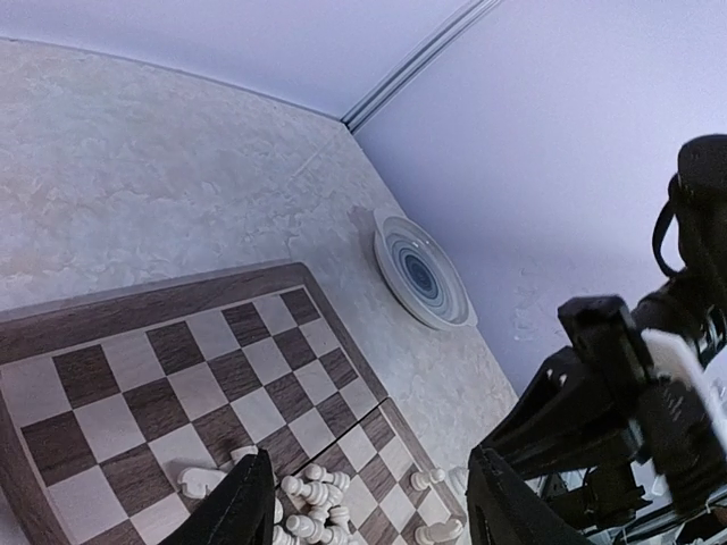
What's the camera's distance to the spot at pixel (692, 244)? The camera is 6.3 in from the spot at pixel (692, 244).
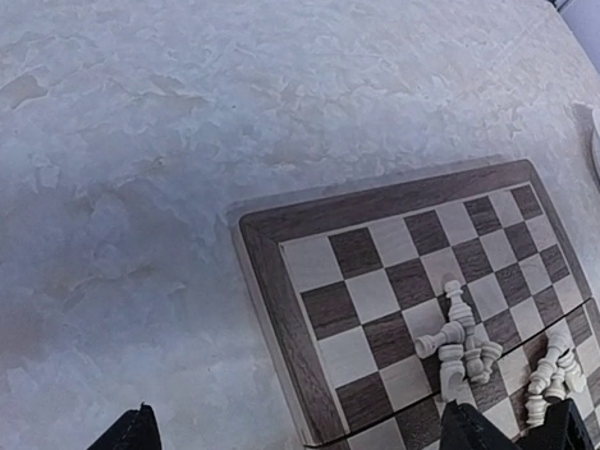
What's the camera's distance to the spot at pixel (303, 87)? The camera is 14.2 in from the spot at pixel (303, 87).
